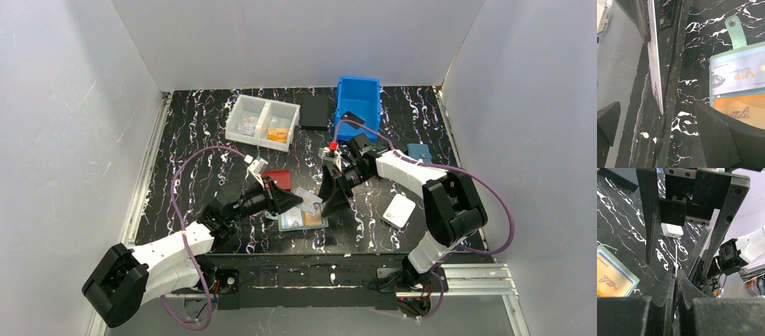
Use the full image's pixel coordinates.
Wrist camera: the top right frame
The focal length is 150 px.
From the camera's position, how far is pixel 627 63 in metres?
0.473

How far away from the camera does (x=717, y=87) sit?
0.257m

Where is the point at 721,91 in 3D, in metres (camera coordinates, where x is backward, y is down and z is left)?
(-0.252, 0.011, -0.063)

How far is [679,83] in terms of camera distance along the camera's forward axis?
32.1 centimetres

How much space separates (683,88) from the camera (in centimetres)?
31.0

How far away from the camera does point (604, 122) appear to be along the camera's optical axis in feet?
0.341

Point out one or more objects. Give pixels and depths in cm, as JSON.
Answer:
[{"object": "light credit card", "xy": [742, 74], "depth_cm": 24.3}]

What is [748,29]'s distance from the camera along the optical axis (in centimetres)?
27.2

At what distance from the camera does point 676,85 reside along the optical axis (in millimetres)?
323

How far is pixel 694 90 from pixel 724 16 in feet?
0.511

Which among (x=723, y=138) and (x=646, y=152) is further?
(x=646, y=152)

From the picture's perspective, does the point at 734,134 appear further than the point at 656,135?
No

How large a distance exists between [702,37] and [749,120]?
0.188m

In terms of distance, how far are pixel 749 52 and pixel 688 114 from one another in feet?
0.464

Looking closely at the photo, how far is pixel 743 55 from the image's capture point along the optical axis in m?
0.252

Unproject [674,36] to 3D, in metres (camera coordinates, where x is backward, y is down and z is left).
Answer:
(-0.382, -0.120, 0.018)

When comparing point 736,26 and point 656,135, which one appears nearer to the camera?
point 736,26

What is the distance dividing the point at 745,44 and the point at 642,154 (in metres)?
0.291
